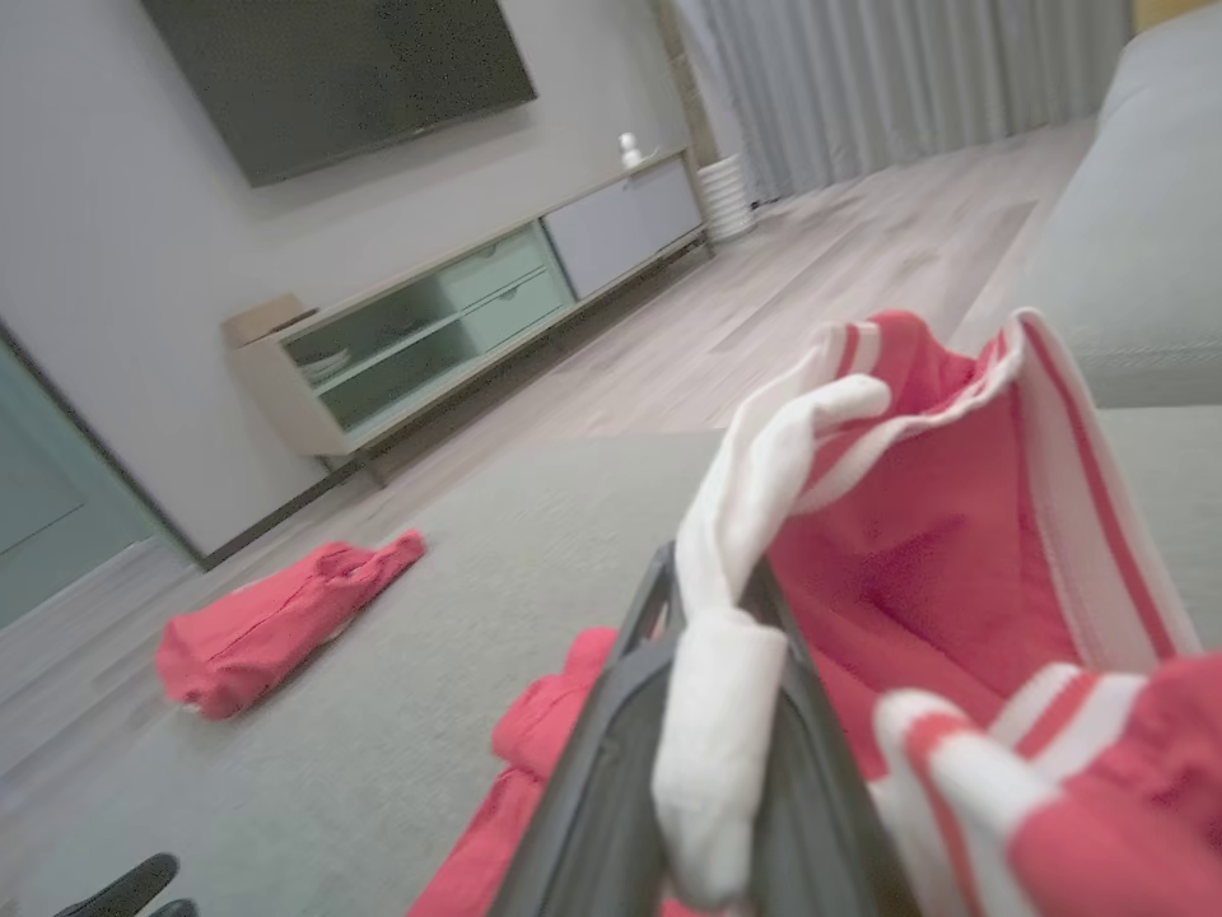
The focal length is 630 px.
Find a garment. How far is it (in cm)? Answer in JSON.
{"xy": [233, 647], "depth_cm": 36.7}
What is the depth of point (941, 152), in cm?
310.8
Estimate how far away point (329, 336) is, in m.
1.847
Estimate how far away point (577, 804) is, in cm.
6.1
